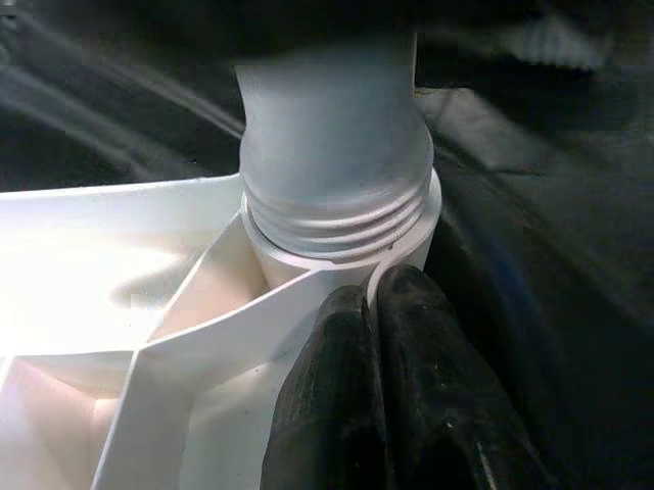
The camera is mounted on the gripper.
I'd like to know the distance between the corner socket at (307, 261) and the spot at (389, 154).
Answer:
32 mm
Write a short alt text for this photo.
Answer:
A pale ridged tube stands in a round socket on a white plastic frame, with two dark gripper fingers at the socket's rim.
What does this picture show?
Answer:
It's a close-up of a black two-fingered gripper at the edge of a white plastic part with divided compartments, where a light grey tube sits in a round holder against a dark background.
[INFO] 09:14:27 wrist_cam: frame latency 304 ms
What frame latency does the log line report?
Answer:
304 ms
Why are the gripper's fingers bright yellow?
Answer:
They aren't yellow; the gripper's fingers are black.
